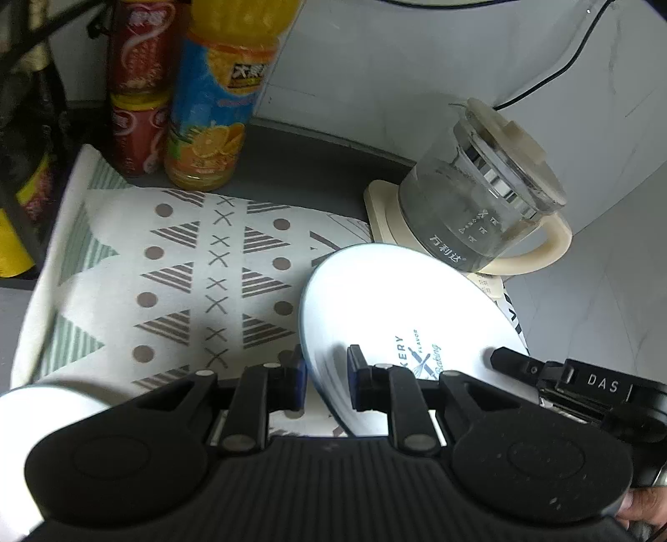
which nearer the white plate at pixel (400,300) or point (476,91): the white plate at pixel (400,300)
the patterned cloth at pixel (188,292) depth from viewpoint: 0.248 metres
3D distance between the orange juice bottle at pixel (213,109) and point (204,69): 0.038 metres
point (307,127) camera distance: 0.361 metres
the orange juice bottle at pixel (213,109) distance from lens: 0.216 metres
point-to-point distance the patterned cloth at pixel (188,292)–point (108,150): 0.177 metres
